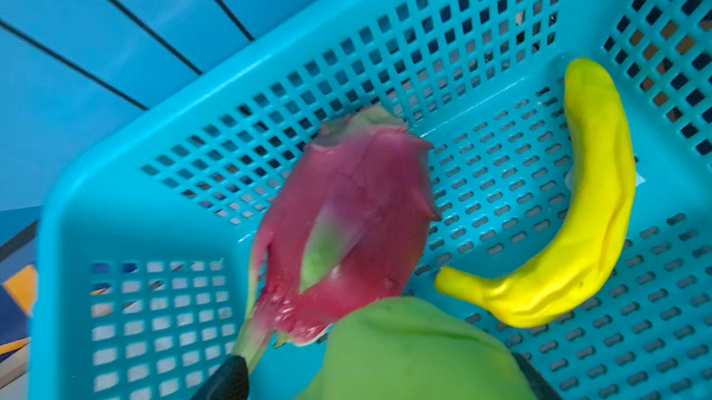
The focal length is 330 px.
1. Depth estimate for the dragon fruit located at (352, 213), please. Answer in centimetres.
~14.3 cm
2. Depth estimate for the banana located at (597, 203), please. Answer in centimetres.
~16.3 cm
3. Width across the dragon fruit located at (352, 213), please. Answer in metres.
~0.077 m
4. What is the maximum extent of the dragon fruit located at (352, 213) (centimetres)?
~11.6 cm
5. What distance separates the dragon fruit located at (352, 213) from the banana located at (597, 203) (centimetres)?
~12.2 cm
